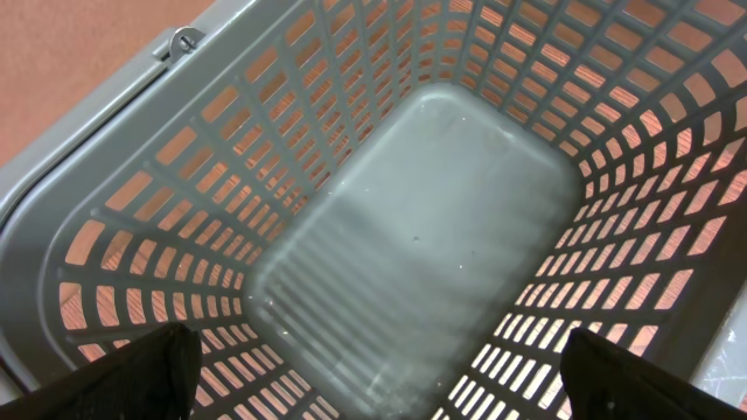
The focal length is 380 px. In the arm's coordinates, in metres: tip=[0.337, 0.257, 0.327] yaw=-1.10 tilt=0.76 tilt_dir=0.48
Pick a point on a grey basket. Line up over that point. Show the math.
Grey basket: at (346, 272)
Going straight down, the gripper lands at: (376, 335)
Gap right in the picture ≈ -0.029 m
Gap up in the picture ≈ 0.056 m
Picture right, in the arm's axes = (cos(yaw), sin(yaw)) = (cos(-1.10), sin(-1.10)) = (0.454, -0.891)
Picture up, in the arm's axes = (-sin(yaw), cos(yaw)) = (0.891, 0.454)
Move = gap right × picture right + gap up × picture up = -0.029 × (0.454, -0.891) + 0.056 × (0.891, 0.454) = (0.037, 0.051) m
Target = tip + move = (0.337, 0.257) + (0.037, 0.051) = (0.374, 0.308) m
Distance to move = √(0.037² + 0.051²) = 0.063 m
Lined up already (within 0.02 m)? 0.063 ≥ 0.02, so no
